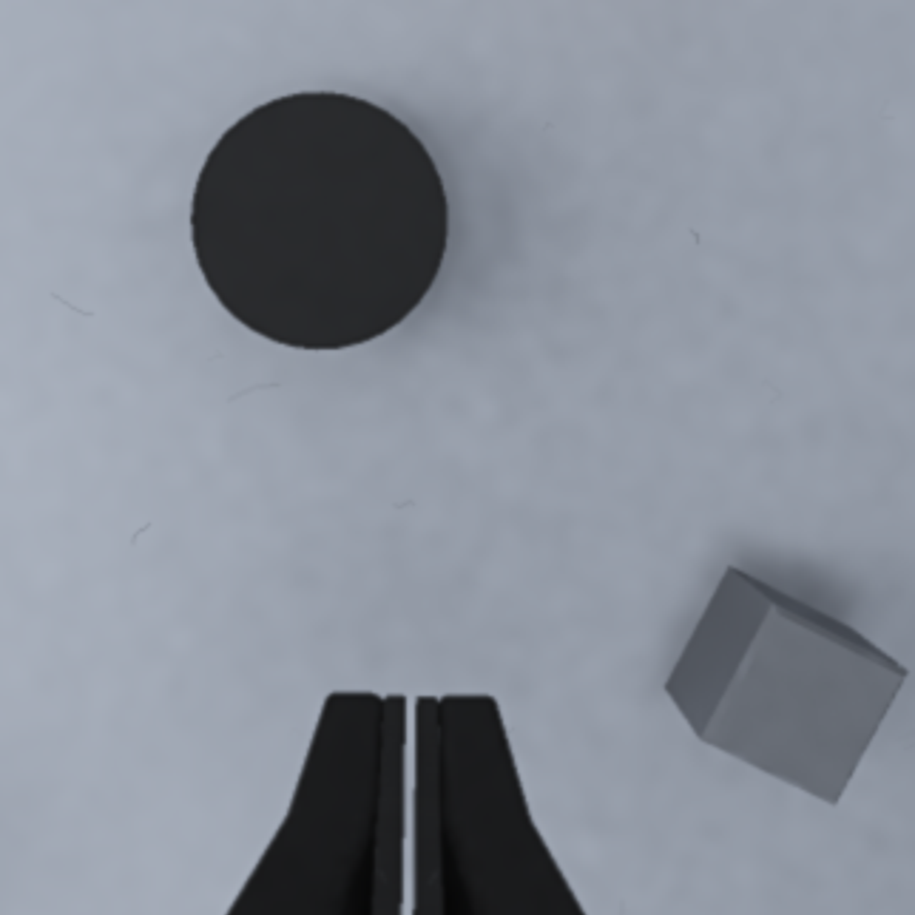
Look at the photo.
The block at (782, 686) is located 13 cm from the end effector's fingertips.
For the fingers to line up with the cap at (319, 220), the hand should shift 2 cm to the left.
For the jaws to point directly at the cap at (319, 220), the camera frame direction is up.
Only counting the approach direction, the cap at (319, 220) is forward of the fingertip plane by 12 cm.
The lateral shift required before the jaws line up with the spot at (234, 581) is 4 cm to the left.
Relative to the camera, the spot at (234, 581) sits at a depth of 26 cm.
